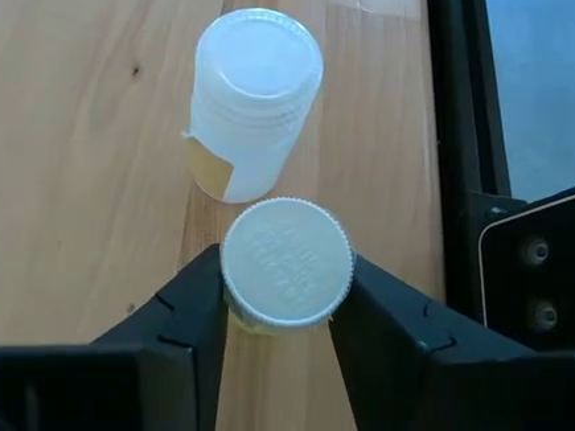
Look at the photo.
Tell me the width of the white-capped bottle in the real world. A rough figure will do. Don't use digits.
One inch
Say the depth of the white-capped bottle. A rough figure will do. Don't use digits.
Three inches
